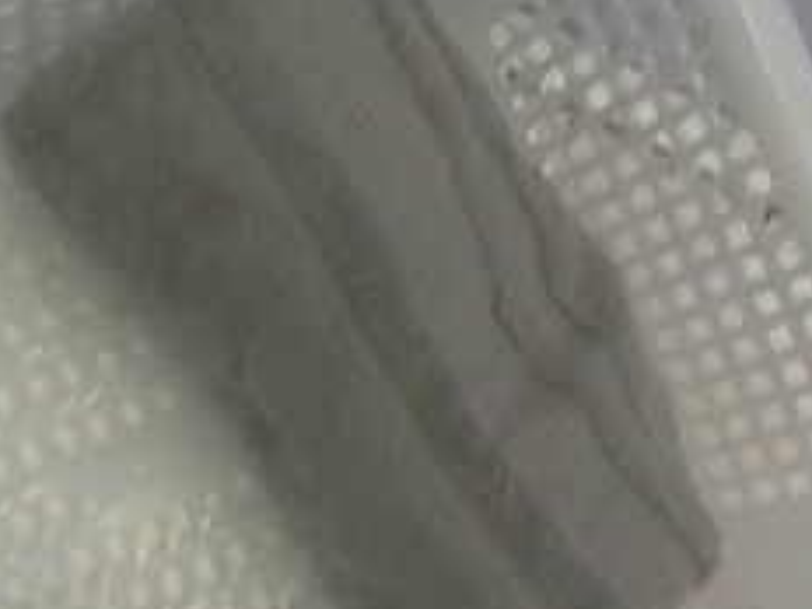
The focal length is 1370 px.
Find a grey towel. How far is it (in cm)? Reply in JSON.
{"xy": [274, 145], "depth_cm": 30.2}
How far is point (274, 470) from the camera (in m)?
0.36
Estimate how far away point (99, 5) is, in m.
0.31
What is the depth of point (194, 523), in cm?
37.5
